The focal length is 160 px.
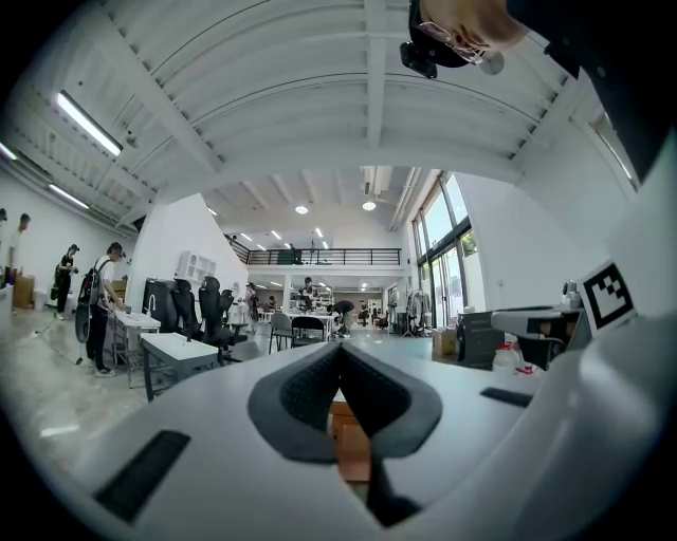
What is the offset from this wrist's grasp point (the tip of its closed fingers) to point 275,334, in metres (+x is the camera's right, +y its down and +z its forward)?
(-1.047, 1.061, 2.327)

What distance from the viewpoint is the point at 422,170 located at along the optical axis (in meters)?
3.952

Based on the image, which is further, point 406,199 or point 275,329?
point 406,199

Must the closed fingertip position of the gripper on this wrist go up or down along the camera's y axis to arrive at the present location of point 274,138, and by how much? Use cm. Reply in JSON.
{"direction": "up", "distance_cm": 140.1}

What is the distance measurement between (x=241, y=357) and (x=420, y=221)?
21.105 ft

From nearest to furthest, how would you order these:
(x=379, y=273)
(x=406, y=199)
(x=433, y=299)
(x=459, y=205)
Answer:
1. (x=459, y=205)
2. (x=433, y=299)
3. (x=406, y=199)
4. (x=379, y=273)

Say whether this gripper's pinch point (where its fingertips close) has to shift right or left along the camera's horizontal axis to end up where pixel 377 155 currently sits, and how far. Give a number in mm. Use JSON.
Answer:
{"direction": "right", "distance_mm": 363}

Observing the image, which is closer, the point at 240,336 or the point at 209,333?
the point at 209,333

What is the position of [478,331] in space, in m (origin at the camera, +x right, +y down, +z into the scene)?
(1.525, 0.696, 1.338)

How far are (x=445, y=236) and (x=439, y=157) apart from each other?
116.44 inches

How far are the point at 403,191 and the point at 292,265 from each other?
5154 mm

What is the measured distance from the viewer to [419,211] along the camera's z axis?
5292 millimetres

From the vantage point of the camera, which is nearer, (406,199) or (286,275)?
(406,199)

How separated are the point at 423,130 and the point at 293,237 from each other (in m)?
6.641

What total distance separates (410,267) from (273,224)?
616.7cm

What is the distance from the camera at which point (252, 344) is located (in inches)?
111.47

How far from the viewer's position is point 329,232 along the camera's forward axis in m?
6.956

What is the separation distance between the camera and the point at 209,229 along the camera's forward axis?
11.573 feet

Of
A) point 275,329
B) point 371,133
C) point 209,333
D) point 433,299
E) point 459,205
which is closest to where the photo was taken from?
point 371,133

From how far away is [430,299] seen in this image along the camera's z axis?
4483mm

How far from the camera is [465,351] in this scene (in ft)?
4.479

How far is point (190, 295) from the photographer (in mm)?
1598

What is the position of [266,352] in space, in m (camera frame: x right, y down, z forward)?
(-1.283, 1.515, 2.505)

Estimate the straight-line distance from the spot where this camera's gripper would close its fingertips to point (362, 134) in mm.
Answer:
1840

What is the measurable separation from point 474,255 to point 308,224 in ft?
19.901

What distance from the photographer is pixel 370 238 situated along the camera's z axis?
678.8 cm

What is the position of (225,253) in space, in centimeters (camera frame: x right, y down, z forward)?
(-341.9, -44.0, 427.4)
